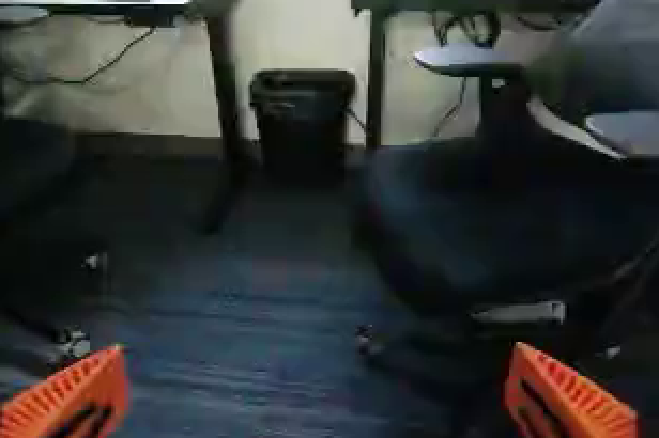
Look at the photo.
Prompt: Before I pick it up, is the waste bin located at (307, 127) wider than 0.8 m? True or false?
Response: false

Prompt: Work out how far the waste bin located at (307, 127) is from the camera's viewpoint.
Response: 1.83 m

